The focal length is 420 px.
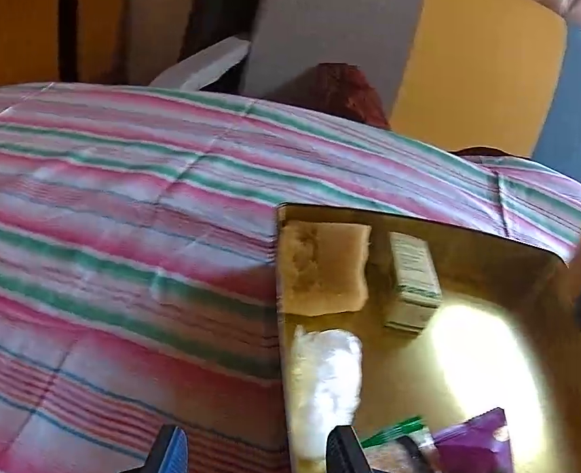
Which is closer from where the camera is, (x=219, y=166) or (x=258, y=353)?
(x=258, y=353)

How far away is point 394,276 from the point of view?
0.28m

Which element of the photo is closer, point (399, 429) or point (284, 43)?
point (399, 429)

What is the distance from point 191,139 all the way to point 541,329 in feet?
1.34

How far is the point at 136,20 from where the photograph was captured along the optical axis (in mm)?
1213

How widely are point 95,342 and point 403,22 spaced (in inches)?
37.97

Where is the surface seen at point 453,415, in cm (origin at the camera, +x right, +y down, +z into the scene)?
(10.9, 11.1, 24.0)

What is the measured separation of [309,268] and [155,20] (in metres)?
1.28

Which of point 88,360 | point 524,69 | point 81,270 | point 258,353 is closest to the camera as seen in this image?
point 88,360

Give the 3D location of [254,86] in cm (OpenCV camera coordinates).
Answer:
(-8.4, -38.5, 101.7)

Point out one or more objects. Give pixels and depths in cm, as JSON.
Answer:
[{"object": "small green-white box", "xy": [410, 278], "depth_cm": 27.3}, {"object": "tan sponge", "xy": [325, 272], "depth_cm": 26.8}, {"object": "striped bed cover", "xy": [28, 231], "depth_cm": 29.8}, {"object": "purple packet", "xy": [474, 455], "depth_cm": 17.9}]

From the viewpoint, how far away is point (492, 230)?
0.44m

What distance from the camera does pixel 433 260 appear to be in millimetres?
339

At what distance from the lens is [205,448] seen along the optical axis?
19.5 centimetres

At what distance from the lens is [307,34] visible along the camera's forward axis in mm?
943

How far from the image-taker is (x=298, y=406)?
0.618 feet

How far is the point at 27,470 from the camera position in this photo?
157 mm

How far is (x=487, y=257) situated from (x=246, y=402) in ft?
0.80
